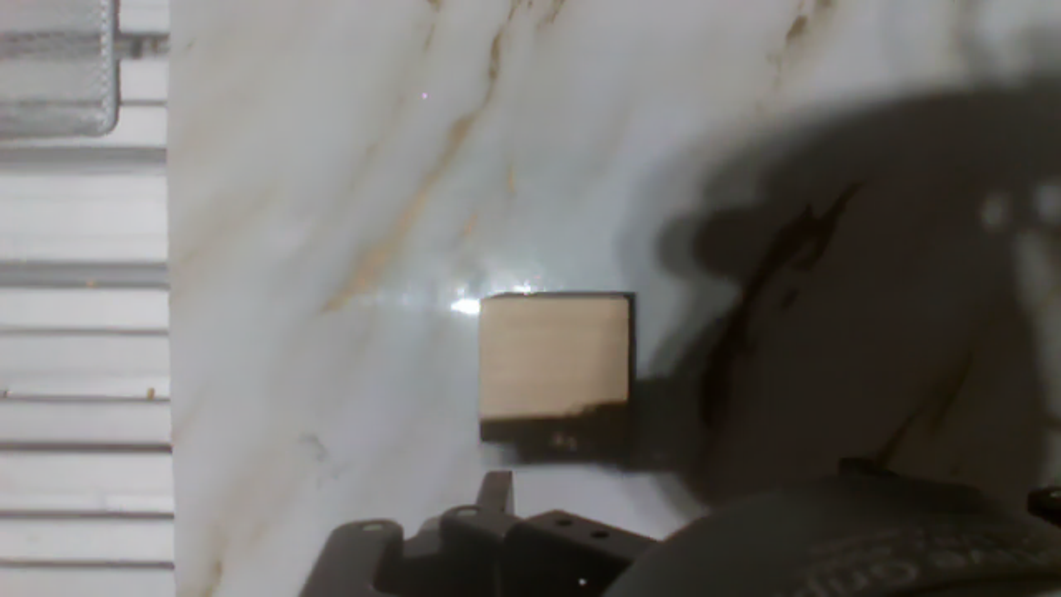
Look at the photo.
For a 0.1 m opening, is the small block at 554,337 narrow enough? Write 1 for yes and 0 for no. 1
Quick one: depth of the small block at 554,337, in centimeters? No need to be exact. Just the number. 25
